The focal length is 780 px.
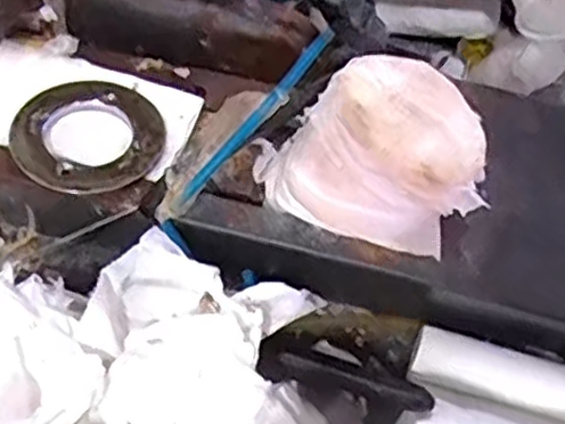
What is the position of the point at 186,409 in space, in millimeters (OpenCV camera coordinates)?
(-45, 91, 360)

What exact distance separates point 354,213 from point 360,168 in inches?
1.39

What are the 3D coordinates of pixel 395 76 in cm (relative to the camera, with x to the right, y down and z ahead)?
(5.8, -6.9, 40.2)

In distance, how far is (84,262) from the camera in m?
0.50

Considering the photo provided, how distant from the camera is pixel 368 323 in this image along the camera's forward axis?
1.637ft

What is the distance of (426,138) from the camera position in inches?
15.22

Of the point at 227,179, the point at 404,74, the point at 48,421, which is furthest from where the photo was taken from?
the point at 227,179

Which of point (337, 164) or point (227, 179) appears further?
point (227, 179)

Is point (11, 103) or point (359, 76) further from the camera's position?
point (11, 103)

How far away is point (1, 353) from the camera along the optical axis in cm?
37.7

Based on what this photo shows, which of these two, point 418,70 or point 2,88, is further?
point 2,88

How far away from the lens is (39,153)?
0.43 m

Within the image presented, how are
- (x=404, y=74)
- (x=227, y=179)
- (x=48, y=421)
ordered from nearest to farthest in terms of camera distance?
(x=48, y=421) → (x=404, y=74) → (x=227, y=179)

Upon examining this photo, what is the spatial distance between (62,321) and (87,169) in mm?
93

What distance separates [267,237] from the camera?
0.43 meters

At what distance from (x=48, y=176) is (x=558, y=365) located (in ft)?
1.03

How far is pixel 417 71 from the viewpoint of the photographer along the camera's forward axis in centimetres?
40.7

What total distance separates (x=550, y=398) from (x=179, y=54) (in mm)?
314

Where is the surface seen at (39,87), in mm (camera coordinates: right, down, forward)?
(-146, -75, 461)

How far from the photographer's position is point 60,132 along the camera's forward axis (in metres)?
0.45

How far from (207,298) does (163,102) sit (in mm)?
140

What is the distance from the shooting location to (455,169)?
38.6 centimetres

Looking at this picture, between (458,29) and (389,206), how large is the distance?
362mm
